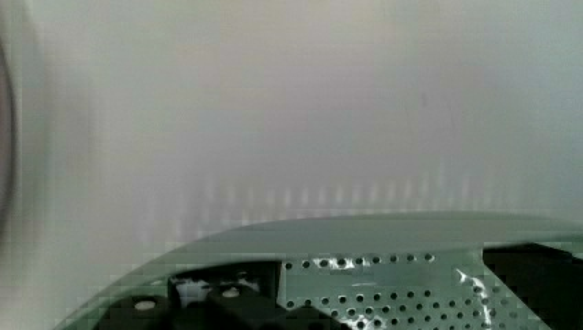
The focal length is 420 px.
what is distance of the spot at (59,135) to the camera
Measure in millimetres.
Approximately 186 mm
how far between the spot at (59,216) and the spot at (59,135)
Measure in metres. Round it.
Approximately 0.04 m
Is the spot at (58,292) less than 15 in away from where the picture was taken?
Yes
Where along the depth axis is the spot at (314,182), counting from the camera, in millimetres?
Approximately 190 mm
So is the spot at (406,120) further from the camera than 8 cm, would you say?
Yes
